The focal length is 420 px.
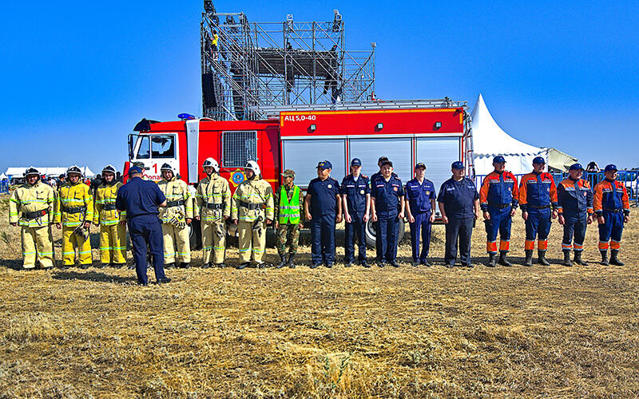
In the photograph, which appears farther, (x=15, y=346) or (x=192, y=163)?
(x=192, y=163)

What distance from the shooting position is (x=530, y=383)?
3184 mm

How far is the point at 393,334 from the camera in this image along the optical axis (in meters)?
4.15

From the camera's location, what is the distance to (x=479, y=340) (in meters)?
4.02

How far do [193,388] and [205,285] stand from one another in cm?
321

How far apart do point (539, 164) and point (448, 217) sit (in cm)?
181

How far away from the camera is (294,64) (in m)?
20.2

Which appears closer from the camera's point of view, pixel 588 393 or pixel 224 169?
pixel 588 393

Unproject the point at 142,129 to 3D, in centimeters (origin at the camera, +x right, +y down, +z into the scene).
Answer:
(-384, -152, 919)

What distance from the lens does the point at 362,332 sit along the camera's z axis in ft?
13.9

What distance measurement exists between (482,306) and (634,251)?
237 inches

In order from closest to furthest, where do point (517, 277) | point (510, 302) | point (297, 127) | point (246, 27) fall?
point (510, 302) → point (517, 277) → point (297, 127) → point (246, 27)

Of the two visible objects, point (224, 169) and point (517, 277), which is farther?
point (224, 169)

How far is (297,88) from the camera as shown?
65.8ft

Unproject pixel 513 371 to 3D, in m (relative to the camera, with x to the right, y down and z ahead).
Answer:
(1.53, 1.36, 3.35)

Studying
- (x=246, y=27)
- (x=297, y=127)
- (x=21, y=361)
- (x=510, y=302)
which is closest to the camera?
(x=21, y=361)

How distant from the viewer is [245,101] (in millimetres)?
19484

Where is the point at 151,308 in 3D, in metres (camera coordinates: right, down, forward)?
(-2.03, 1.32, 5.11)

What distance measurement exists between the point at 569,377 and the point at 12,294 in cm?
668

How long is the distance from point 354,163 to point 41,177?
5777mm

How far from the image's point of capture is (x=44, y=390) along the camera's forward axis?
312 centimetres

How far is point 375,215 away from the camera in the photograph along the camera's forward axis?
7500 mm

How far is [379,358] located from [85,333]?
2.91 m
